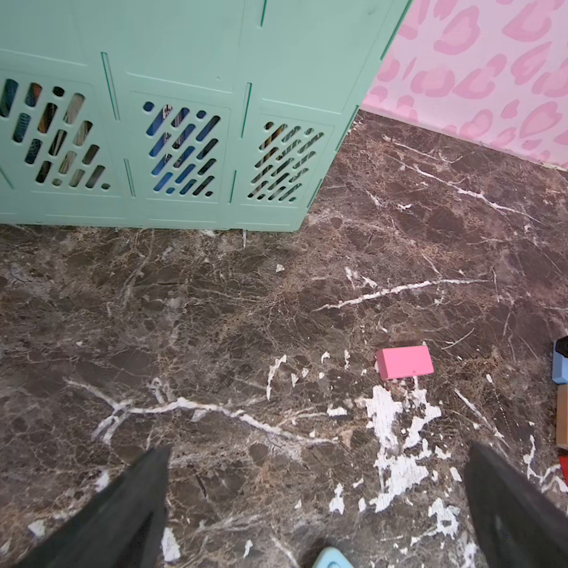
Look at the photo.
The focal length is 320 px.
Query: Figure out whether the green file organizer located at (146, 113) lies left or right of the hand. Format: JSON
Result: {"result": "left"}
Query: Where does the green file organizer lie vertically with respect to the gripper's line of approach, according to the wrist camera in cm? Format: JSON Use signs: + is up.
Result: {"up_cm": 8.7}
Query: Is the pink block located at (402, 361) left or right of the robot hand? Format: JSON
Result: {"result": "right"}
Query: Find the distance between the green file organizer and the camera. Use cm. Format: JSON
Result: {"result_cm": 21.1}
